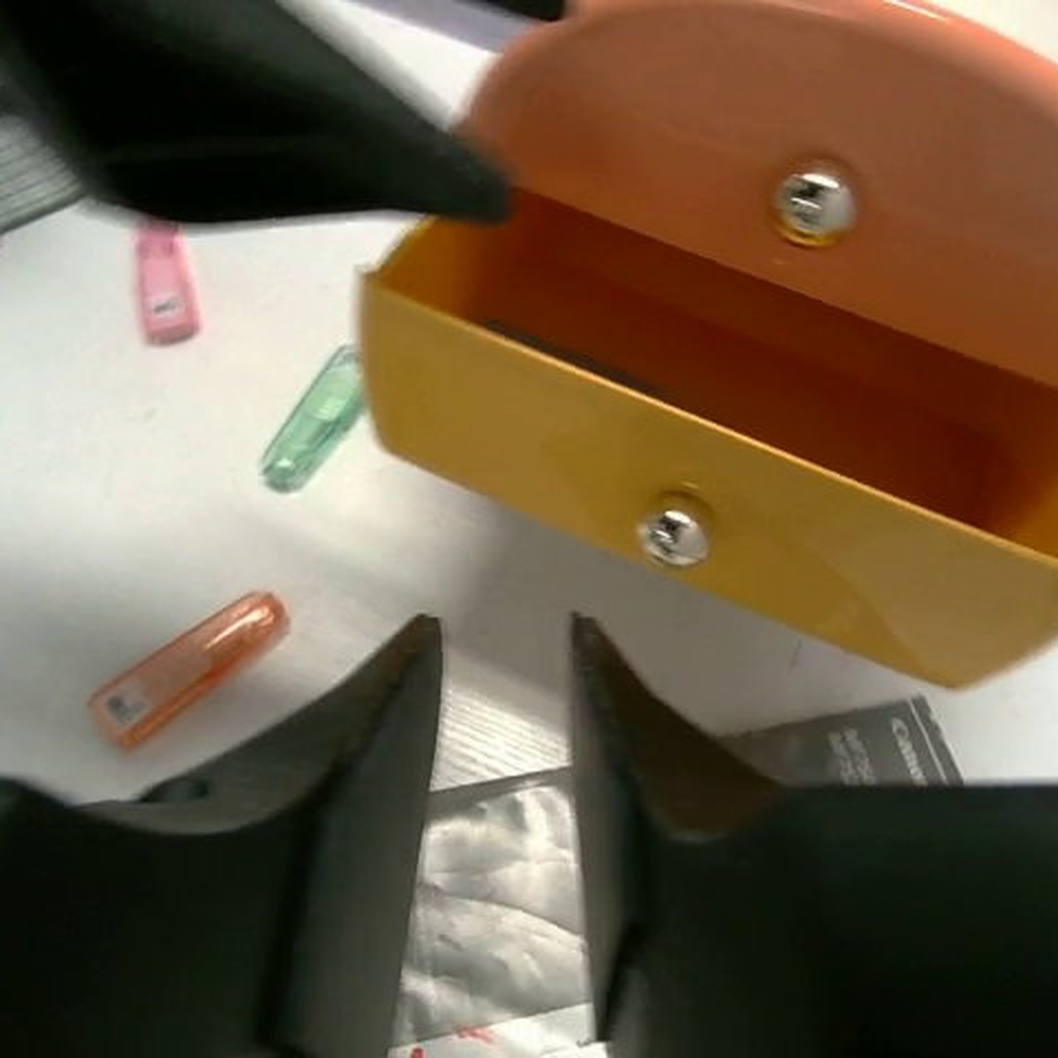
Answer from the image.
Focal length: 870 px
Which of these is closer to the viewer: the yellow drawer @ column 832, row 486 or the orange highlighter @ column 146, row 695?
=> The yellow drawer.
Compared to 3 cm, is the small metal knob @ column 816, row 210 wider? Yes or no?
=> No.
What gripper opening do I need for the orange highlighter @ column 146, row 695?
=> 2.6 cm.
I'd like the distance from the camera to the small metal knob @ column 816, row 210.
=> 21.9 cm.
